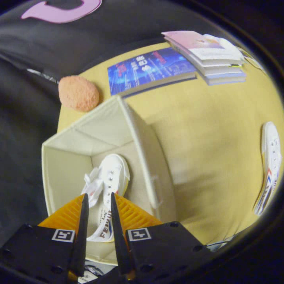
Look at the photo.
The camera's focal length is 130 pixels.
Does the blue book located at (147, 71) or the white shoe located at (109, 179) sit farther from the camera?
the blue book

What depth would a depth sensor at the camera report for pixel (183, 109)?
30.0 cm

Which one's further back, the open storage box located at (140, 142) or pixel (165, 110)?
pixel (165, 110)

